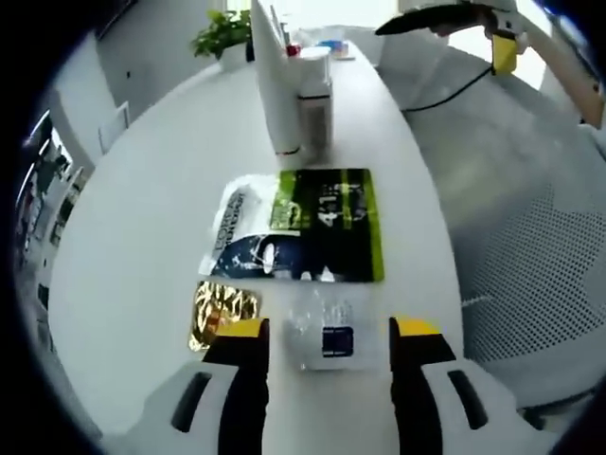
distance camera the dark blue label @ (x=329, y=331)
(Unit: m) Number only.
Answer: 0.132
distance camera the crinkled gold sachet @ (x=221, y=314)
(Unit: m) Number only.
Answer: 0.139
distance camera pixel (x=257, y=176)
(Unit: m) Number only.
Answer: 0.210
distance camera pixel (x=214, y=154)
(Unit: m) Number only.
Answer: 0.245
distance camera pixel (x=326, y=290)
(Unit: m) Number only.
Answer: 0.147
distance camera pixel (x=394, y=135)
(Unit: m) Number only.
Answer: 0.242
